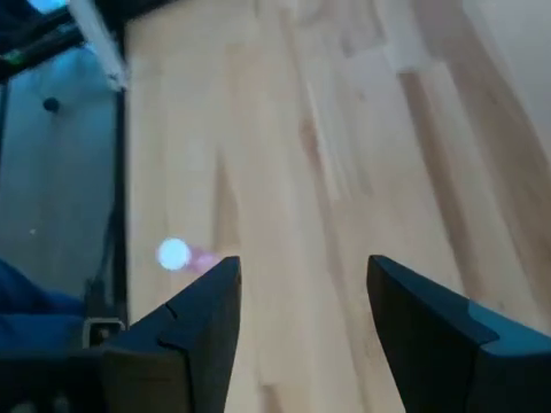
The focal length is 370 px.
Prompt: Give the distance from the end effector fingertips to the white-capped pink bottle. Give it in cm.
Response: 21.9 cm

